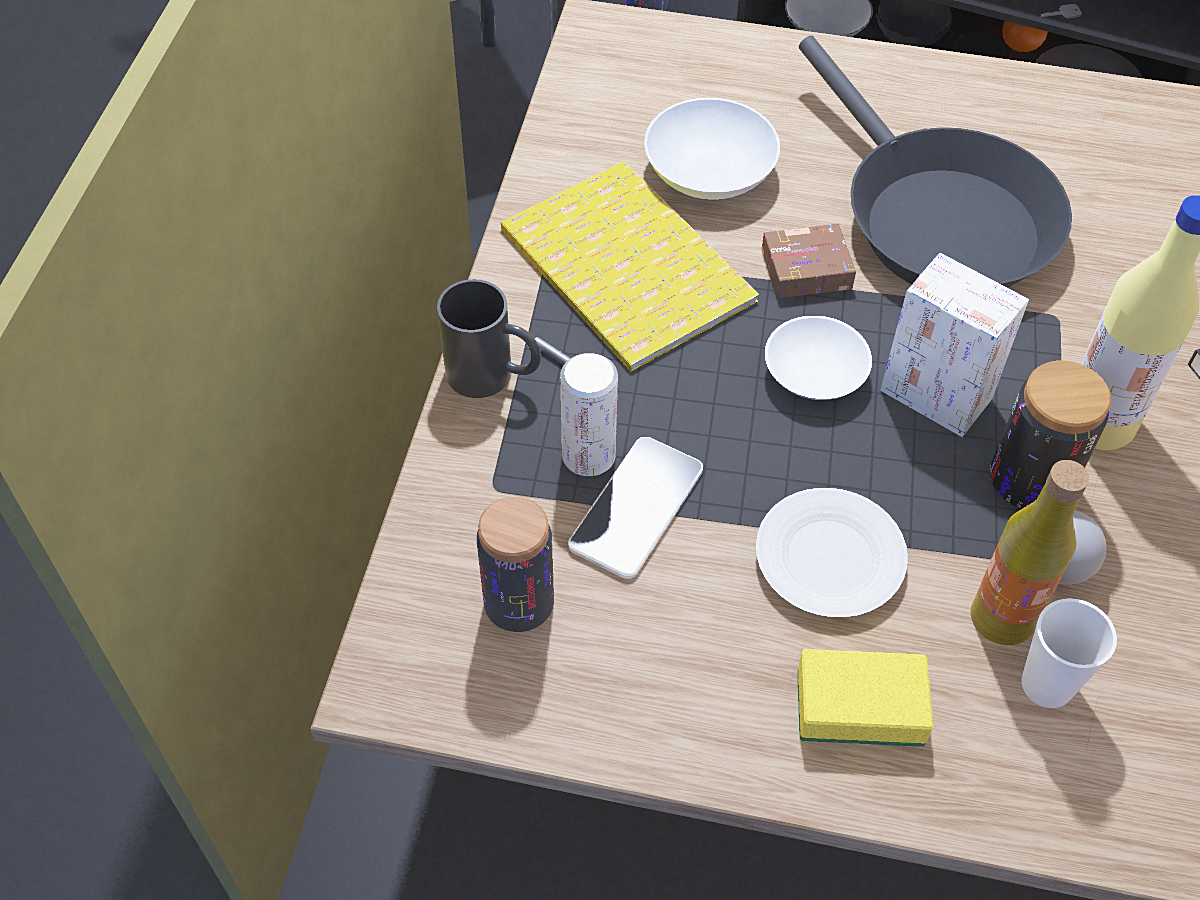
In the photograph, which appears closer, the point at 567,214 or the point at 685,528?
the point at 685,528

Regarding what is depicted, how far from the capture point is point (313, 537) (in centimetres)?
175.5

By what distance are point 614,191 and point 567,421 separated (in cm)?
38.4

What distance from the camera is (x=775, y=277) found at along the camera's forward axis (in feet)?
5.174

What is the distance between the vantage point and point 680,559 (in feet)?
4.581

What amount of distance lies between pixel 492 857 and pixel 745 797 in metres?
0.739

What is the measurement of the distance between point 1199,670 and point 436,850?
1.005 metres

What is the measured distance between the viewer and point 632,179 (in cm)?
167.1

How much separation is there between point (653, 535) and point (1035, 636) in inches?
14.17

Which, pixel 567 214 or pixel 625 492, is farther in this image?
pixel 567 214

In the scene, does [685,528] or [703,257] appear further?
[703,257]

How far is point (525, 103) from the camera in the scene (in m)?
2.741

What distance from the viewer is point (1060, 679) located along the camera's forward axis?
49.36 inches

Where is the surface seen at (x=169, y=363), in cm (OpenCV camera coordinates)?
(-36.7, -7.4, 125.7)

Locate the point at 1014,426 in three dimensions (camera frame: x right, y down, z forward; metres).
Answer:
(0.384, -0.022, 1.366)

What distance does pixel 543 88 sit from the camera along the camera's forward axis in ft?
5.832

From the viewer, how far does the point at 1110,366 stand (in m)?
1.383

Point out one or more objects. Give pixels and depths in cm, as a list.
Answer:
- mug [483,349]: 144.3 cm
- sponge [864,698]: 127.2 cm
